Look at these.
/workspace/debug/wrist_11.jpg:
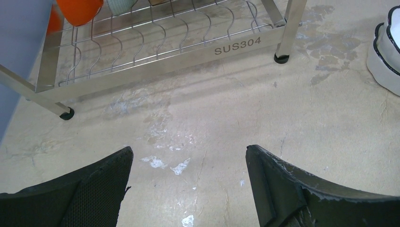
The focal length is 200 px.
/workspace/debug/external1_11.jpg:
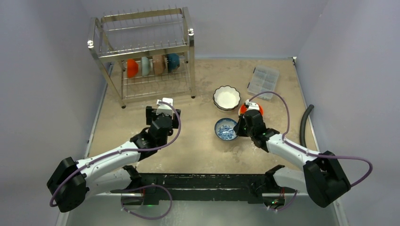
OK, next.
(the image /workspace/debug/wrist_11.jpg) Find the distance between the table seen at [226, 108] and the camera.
The depth is 31.2 cm.
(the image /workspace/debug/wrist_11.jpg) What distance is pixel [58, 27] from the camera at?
About 36.8 cm.
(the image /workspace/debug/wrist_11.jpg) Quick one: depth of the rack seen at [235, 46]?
Looks like 27.6 cm.
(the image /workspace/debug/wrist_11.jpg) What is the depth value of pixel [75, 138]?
Roughly 33.2 cm from the viewpoint.
